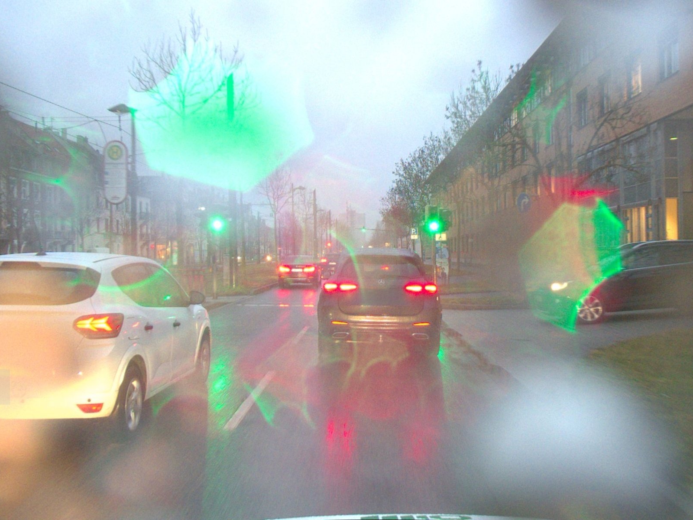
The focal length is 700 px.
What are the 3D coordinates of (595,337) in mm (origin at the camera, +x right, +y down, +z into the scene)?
(4236, 1265, 11740)

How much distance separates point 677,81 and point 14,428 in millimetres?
10508

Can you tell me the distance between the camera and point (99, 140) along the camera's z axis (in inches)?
632

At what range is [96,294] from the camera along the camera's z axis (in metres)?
5.32

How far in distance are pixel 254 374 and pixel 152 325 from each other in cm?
326

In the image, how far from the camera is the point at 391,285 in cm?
970

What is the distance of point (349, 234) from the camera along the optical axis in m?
9.67

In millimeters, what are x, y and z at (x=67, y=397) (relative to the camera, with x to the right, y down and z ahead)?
(-1893, 893, 4860)

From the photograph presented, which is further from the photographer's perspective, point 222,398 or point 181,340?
point 222,398

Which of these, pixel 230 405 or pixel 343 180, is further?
pixel 343 180

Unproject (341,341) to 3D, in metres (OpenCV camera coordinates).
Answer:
(-0.07, 1.06, 9.62)

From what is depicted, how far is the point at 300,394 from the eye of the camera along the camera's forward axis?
950cm

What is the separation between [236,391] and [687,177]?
312 inches

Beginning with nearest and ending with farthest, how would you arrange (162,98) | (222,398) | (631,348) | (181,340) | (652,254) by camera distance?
(181,340) < (222,398) < (631,348) < (652,254) < (162,98)

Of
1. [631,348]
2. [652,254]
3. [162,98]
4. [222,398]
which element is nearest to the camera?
[222,398]

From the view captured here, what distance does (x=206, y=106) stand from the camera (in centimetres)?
2202

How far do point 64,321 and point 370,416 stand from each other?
17.5ft

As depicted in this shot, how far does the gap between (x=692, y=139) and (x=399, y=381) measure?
6.17 m

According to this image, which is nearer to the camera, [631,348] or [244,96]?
[631,348]

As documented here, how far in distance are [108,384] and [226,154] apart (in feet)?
95.8

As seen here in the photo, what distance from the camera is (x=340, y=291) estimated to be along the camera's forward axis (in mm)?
9688

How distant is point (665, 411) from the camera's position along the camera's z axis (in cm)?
604

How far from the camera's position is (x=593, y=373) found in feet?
25.5
